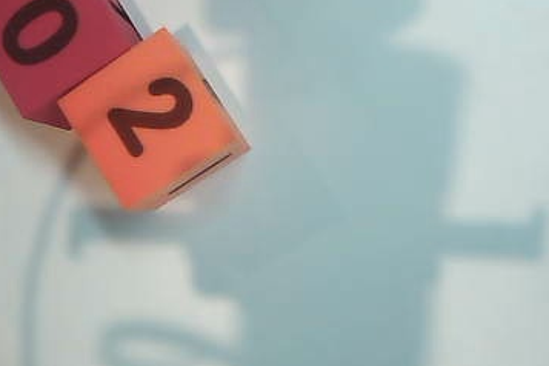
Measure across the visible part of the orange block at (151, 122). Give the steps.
Actual span ≈ 5.1 cm
Opposite edges: (94, 159), (208, 86)
Apparent span = sqrt((208 - 94)^2 + (159 - 86)^2) = 135 px
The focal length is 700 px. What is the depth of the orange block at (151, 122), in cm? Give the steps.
Depth = focal length * actual span / apparent span = 700 * 5.1 / 135 = 26.4 cm
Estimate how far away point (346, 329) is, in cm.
29.3
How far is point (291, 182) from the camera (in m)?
0.30
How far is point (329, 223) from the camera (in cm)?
29.6
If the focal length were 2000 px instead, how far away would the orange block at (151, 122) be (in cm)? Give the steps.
Depth = focal length * actual span / apparent span = 2000 * 5.1 / 135 = 75.6 cm
